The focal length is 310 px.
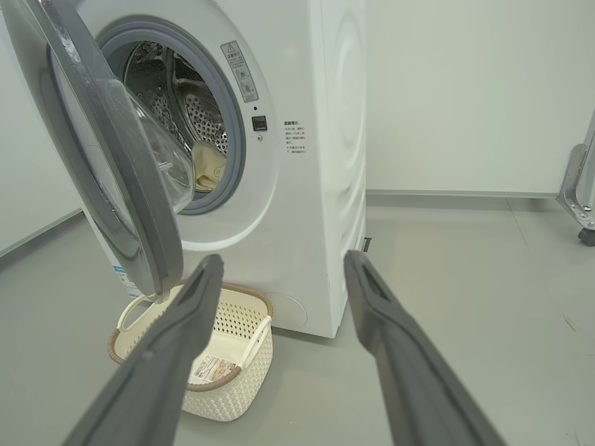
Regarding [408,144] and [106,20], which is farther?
[408,144]

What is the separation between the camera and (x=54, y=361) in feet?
2.288

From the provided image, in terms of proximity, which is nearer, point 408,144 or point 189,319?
point 189,319

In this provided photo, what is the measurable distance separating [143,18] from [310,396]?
68.4cm

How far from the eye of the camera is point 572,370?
559 millimetres

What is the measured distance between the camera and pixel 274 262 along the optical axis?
0.579 m

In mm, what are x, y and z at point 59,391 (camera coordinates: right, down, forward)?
(-515, 366, 624)

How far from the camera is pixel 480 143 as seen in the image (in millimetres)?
967

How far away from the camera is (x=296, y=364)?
2.062 feet

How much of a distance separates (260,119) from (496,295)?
68.2 centimetres

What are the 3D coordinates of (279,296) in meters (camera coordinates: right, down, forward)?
(-0.038, 0.150, 0.625)

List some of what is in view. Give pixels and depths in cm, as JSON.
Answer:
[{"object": "clothes", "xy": [207, 167], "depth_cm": 67.9}]

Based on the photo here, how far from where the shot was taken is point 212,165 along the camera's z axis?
2.226 feet

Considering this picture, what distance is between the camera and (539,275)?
30.68 inches

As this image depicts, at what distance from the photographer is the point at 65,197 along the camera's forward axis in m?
1.324

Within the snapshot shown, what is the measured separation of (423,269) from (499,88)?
0.561 metres

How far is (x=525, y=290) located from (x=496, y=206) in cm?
44.6
